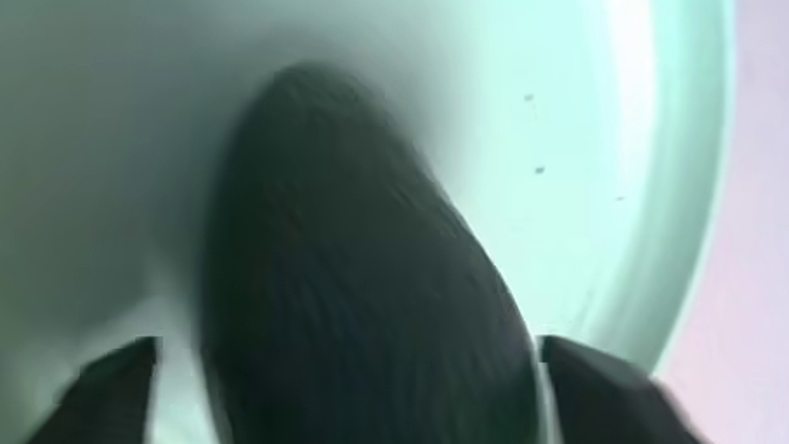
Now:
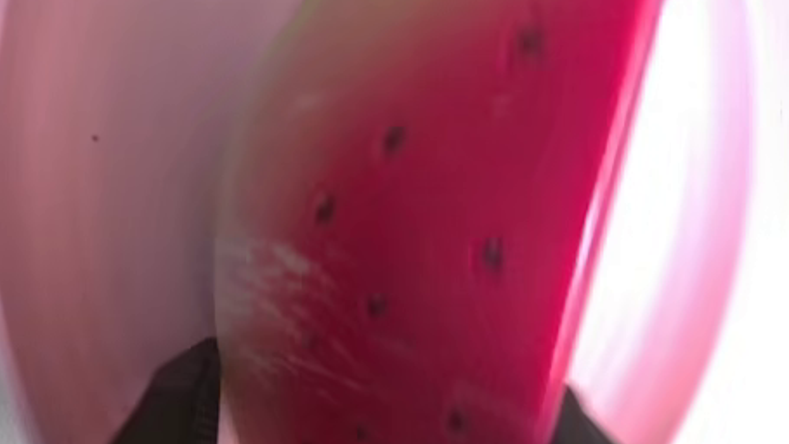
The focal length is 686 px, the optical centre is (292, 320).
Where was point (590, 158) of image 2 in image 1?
moved
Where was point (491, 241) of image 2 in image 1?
moved
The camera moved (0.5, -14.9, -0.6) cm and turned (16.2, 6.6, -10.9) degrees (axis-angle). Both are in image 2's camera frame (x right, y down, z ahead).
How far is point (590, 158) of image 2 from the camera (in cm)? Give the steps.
Match in image 1: it moved, so can't triangulate
Depth ≈ 7.3 cm
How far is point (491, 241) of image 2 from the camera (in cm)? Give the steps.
Match in image 1: it moved, so can't triangulate
Depth ≈ 8.1 cm
